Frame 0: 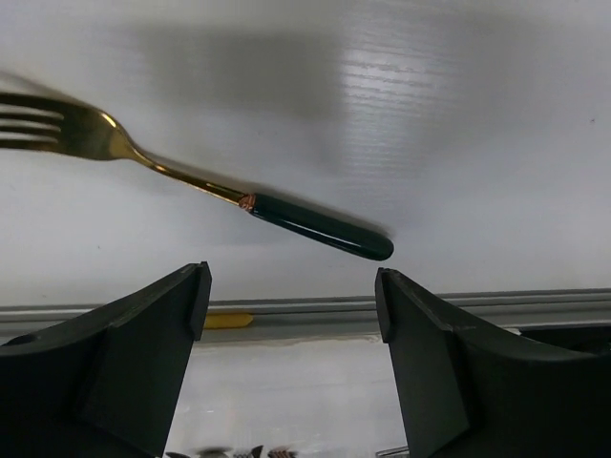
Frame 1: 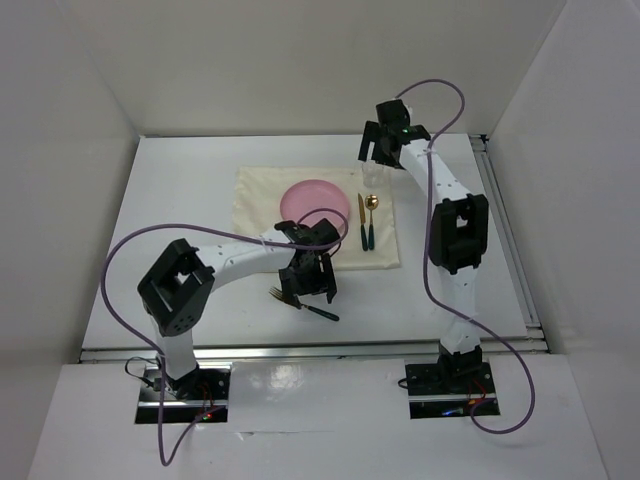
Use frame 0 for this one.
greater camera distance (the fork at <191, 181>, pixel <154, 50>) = fork at <191, 181>
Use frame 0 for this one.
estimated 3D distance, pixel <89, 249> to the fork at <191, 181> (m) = 0.07
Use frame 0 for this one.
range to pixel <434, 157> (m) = 0.17
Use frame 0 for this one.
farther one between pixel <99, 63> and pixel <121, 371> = pixel <99, 63>
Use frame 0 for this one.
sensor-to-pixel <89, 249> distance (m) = 0.18
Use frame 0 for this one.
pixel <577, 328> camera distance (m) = 0.31
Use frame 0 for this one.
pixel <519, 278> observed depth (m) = 0.26
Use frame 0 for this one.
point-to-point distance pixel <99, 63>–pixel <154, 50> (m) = 0.02
